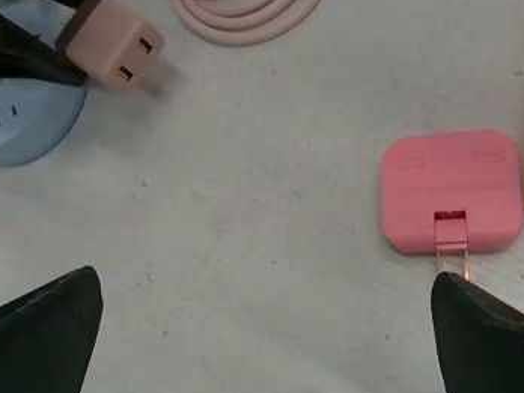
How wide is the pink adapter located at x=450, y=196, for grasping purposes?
6.4 cm

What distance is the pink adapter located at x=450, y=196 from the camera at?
27.8 cm

